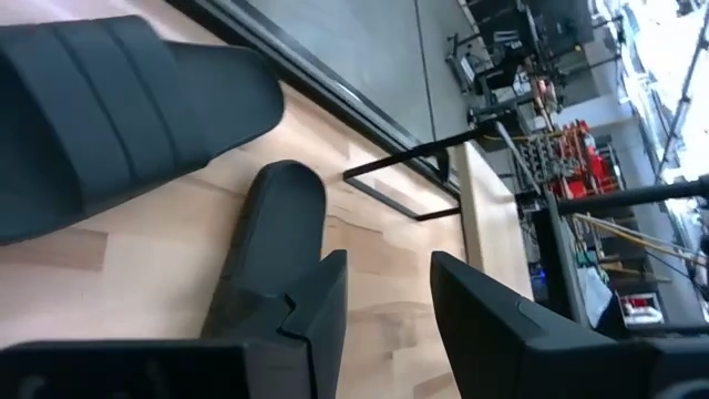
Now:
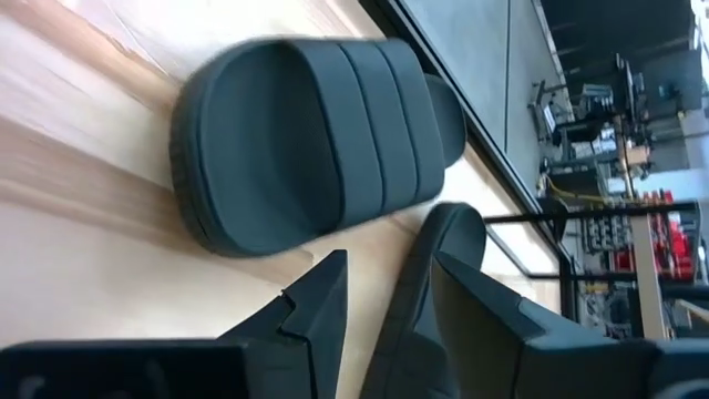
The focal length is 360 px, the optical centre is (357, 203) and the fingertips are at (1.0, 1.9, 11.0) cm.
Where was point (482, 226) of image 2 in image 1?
[316, 178]
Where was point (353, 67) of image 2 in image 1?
[69, 50]
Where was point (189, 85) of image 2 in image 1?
out of view
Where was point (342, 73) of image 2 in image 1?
[54, 59]
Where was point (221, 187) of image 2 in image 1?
out of view
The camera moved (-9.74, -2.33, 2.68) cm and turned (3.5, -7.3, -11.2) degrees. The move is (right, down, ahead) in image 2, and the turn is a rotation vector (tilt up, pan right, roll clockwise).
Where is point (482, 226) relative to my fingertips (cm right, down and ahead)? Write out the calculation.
Same point in image 1: (316, 178)
Lens distortion: small
Corrected for the turn = (316, 178) rotated by (-3.5, 7.3, 11.2) degrees = (365, 197)
Shift in x = 365 - 482 = -117 px
Pixels from centre = 365 - 357 = 8 px
Depth = (focal length × move right - pixels from centre × move ahead) / shift = (360 × (-9.74) - 8 × 2.68) / (-117) = (-3506.4 - 21.44) / (-117) = -3527.84 / (-117) = 30.2 cm
Right of the camera = (x - centre x) × depth / focal length = (482 - 357) × 30.2 / 360 = 10.5 cm
Down from the camera = (y - centre y) × depth / focal length = (226 - 203) × 30.2 / 360 = 1.9 cm
From the fingertips = (right, down, depth) - fingertips = (10.5, 1.9, 30.2) - (1.0, 1.9, 11.0) = (9.5, 0.0, 19.2) cm
Would the fingertips close on that exact spot? no
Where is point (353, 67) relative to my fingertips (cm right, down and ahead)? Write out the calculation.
Same point in image 1: (69, 50)
Lens distortion: small
Corrected for the turn = (69, 50) rotated by (-3.5, 7.3, 11.2) degrees = (172, 43)
Shift in x = 172 - 353 = -181 px
Pixels from centre = 172 - 357 = -185 px
Depth = (focal length × move right - pixels from centre × move ahead) / shift = (360 × (-9.74) - (-185) × 2.68) / (-181) = (-3506.4 - (-495.8)) / (-181) = -3010.6 / (-181) = 16.6 cm
Right of the camera = (x - centre x) × depth / focal length = (353 - 357) × 16.6 / 360 = -0.2 cm
Down from the camera = (y - centre y) × depth / focal length = (67 - 203) × 16.6 / 360 = -6.3 cm
From the fingertips = (right, down, depth) - fingertips = (-0.2, -6.3, 16.6) - (1.0, 1.9, 11.0) = (-1.2, -8.2, 5.6) cm
Would the fingertips close on that exact spot? no
